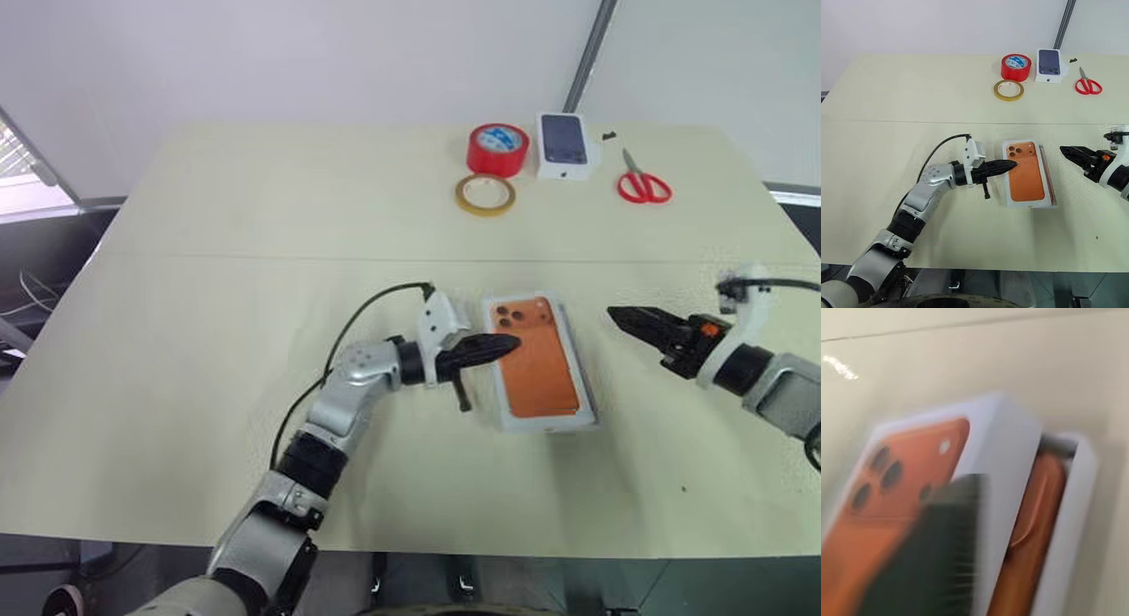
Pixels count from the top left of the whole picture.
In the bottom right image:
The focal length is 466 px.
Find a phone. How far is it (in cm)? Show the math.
Position in the image: (1037, 504)
Edge pixels: (993, 589), (1034, 601)
Apparent span = sqrt((1034 - 993)**2 + (601 - 589)**2) = 43 px
True span ~ 1.4 cm
Depth = focal length * true span / apparent span = 466 * 1.4 / 43 = 15.2 cm
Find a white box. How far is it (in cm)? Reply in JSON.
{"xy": [1065, 530], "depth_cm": 16.6}
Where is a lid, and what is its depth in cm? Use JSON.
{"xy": [1007, 447], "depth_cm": 16.5}
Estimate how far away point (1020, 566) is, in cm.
15.4
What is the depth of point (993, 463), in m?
0.159
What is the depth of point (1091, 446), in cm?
20.2
